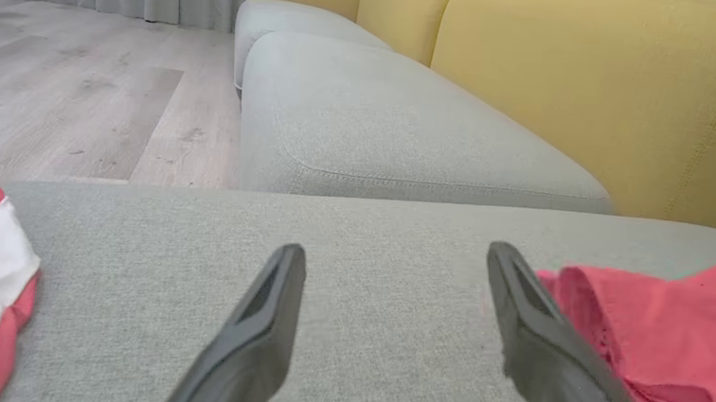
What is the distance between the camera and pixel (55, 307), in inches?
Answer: I'd estimate 8.8in.
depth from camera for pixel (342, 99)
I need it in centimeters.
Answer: Somewhere near 77.6cm.
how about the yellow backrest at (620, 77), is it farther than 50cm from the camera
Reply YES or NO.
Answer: YES
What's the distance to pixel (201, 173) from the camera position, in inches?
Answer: 50.0in, roughly.
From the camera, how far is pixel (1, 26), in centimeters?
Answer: Its depth is about 233.1cm.
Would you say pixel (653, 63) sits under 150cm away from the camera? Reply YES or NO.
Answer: YES
